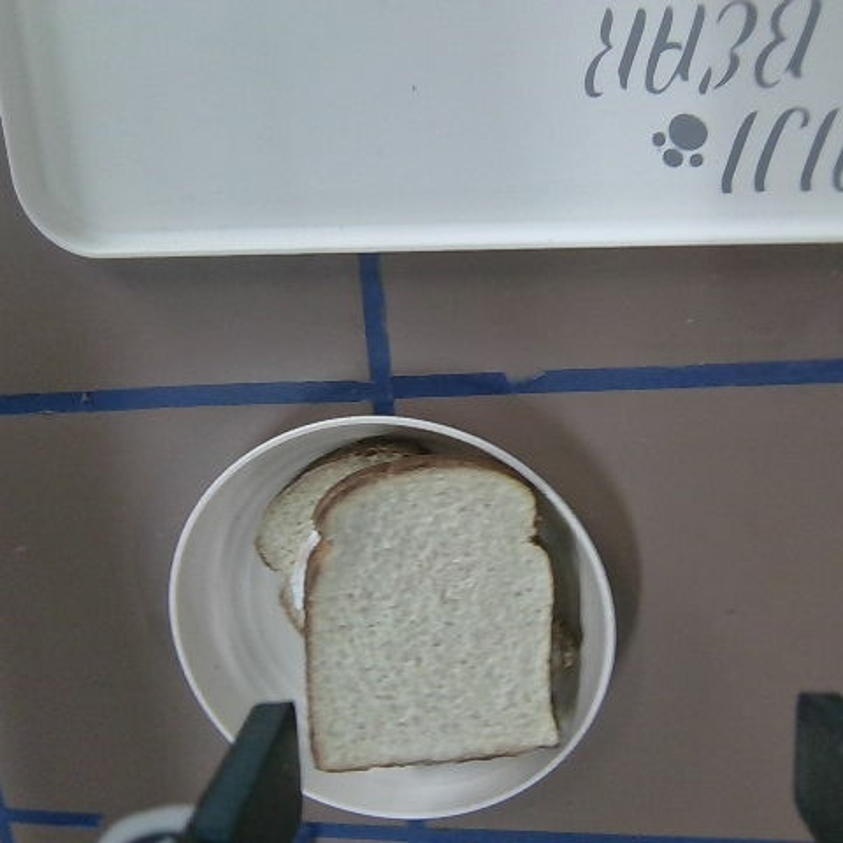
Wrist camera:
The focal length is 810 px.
From the hand's current position, the plate at (241, 654) is to the left.
To be in line with the bread at (429, 571), the fingertips should slide 3 cm left.
The remaining forward travel before the fingers are even with the bread at (429, 571) is 17 cm.
The picture puts the plate at (241, 654) at a depth of 39 cm.
